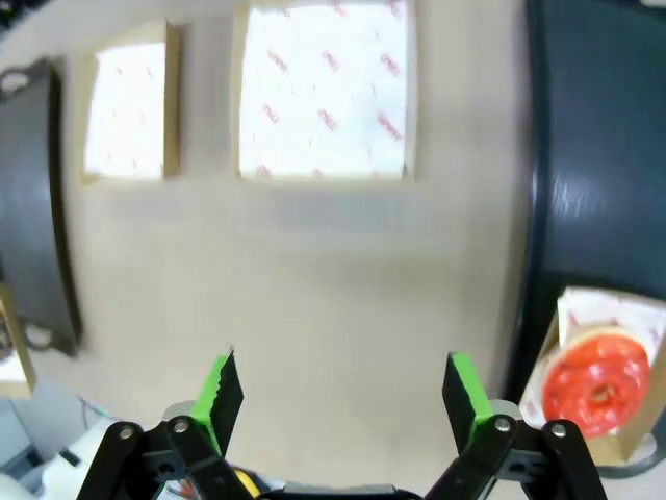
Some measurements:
1. Now find how far pixel (216, 431) is from pixel (95, 270).
A: 38 cm
B: 23 cm
C: 62 cm
D: 14 cm
A
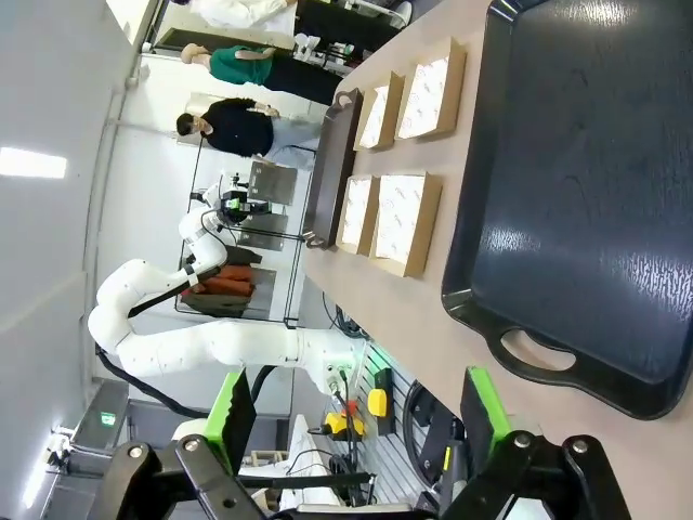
2. Now find how far pixel (533, 29) is from pixel (46, 274).
A: 660 cm
B: 326 cm
B
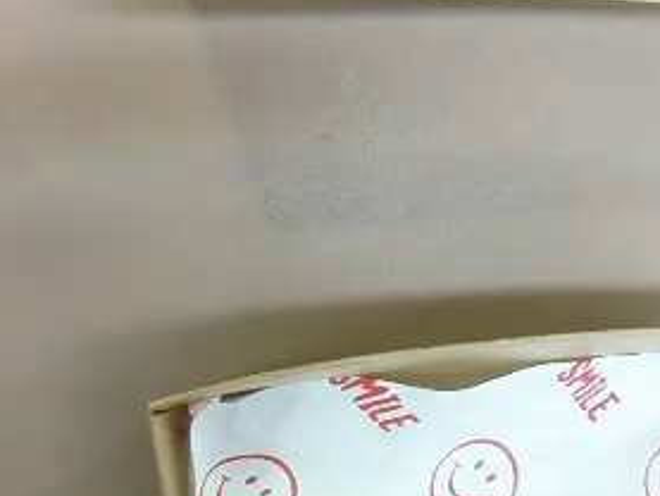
3. Now find how far pixel (315, 432) is from pixel (565, 168).
A: 13 cm
B: 24 cm
C: 7 cm
C
